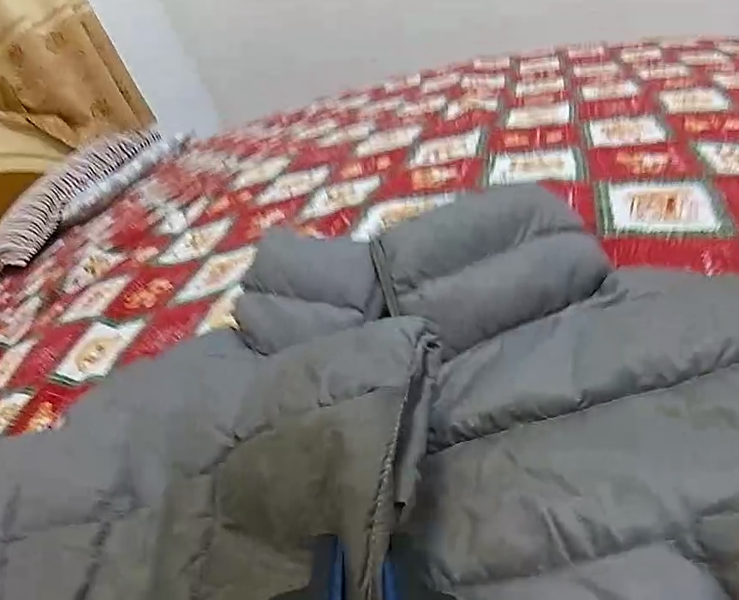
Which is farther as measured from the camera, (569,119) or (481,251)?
(569,119)

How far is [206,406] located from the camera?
0.781ft

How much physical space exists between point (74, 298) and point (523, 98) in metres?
0.634

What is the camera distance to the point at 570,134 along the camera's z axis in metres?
0.481

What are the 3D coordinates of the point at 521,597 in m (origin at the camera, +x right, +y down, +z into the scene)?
(0.044, 0.081, 0.125)

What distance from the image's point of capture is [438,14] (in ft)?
5.810

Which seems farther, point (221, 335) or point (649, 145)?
point (649, 145)

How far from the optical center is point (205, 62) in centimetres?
211.7

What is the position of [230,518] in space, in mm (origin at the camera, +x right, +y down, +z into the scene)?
(-46, 71, 158)

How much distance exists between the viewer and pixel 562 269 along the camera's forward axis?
230 mm

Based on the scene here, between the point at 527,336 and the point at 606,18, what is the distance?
1.897m

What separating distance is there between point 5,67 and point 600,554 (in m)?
1.879

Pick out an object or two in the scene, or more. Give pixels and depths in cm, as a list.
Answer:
- grey puffer jacket (565, 441): 16.7 cm

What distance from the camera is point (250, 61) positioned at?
81.62 inches

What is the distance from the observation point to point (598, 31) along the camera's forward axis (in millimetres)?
1613

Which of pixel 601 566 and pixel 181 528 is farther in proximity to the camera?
pixel 181 528

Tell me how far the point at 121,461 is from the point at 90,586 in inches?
2.72

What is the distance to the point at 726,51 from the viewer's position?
671 millimetres
